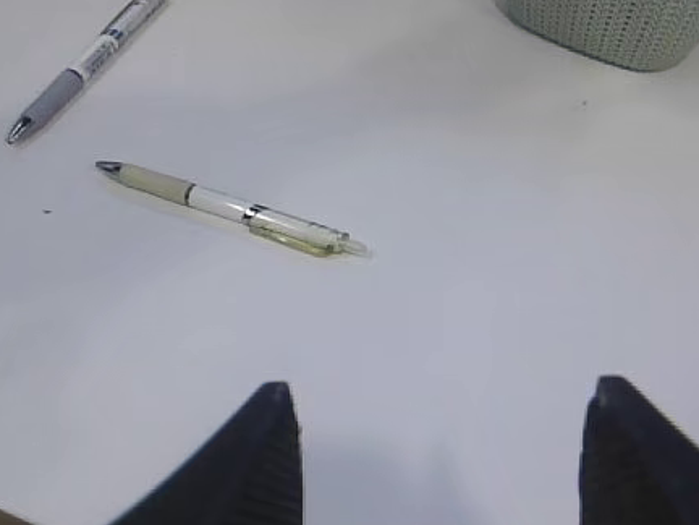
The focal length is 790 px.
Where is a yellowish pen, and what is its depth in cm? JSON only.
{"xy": [225, 206], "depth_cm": 40.5}
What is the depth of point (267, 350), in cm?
36.7
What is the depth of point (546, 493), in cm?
33.7
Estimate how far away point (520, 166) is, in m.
0.447
